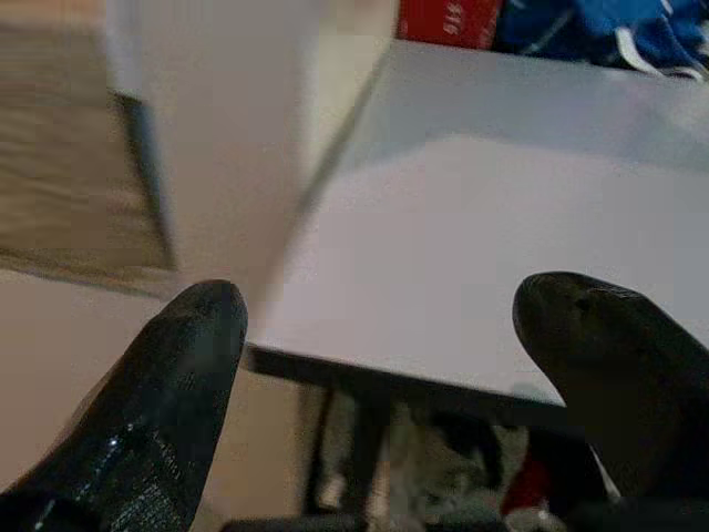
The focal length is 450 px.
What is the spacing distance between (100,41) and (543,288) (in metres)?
0.250

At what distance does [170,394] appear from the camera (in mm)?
64

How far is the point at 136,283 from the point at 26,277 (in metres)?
0.118

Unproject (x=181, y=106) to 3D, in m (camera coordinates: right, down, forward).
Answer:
(-0.094, -0.085, 0.243)

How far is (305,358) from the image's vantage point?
159 millimetres

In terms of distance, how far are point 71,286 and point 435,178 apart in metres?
0.314

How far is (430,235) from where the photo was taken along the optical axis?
0.228 meters

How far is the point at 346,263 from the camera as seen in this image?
20.2 centimetres

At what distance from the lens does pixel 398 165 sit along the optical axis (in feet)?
0.960

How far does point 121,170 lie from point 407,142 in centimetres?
19.3

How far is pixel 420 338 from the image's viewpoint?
6.59 inches

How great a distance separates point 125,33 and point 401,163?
0.559 ft

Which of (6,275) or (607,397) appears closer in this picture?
(607,397)

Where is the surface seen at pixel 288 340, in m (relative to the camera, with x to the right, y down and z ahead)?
(-0.023, 0.027, 0.159)

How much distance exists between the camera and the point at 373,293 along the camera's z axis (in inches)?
7.36

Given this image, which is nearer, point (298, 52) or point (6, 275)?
point (298, 52)

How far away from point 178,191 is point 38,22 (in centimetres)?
10.7

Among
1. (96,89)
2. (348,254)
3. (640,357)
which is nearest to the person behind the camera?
(640,357)

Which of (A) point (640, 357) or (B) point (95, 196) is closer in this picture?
(A) point (640, 357)

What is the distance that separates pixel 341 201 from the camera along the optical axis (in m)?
0.245

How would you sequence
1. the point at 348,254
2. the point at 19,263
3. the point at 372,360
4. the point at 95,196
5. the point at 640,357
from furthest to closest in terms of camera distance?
the point at 19,263, the point at 95,196, the point at 348,254, the point at 372,360, the point at 640,357

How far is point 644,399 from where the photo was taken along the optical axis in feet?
0.222

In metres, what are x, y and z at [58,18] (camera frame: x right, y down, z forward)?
(-0.151, -0.125, 0.228)
